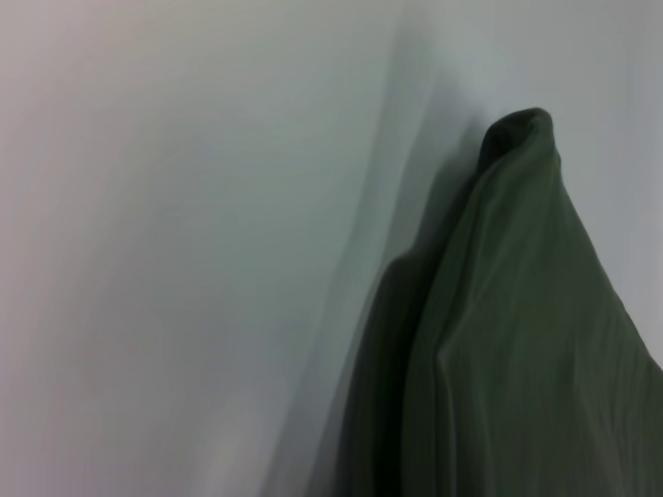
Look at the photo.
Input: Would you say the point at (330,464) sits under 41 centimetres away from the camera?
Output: yes
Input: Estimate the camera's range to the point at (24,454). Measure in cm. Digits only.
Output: 11.1
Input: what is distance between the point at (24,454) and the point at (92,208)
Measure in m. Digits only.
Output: 0.046
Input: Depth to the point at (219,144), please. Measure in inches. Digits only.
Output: 5.9
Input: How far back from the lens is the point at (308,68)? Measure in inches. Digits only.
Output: 7.0
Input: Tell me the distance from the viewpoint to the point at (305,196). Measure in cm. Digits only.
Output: 17.2
